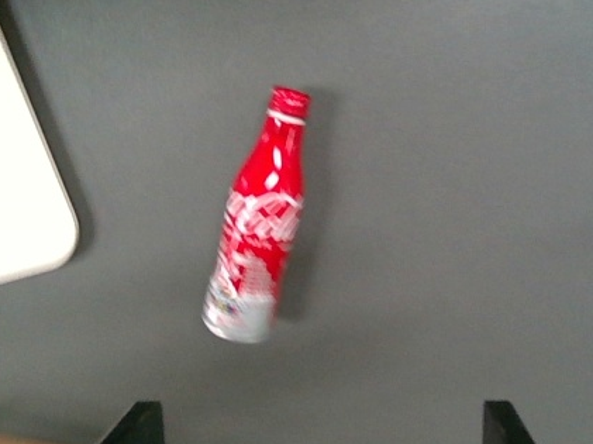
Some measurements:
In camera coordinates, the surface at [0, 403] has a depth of 50.8 cm.
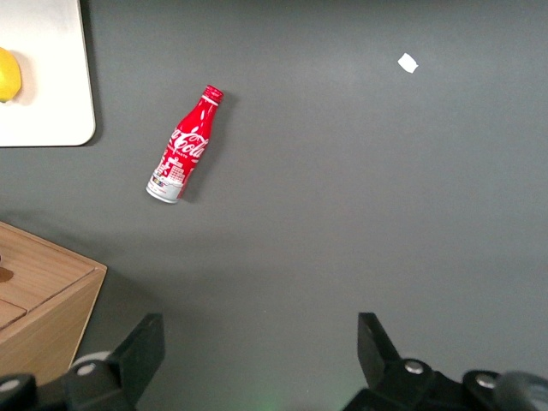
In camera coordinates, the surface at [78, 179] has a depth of 54.6 cm.
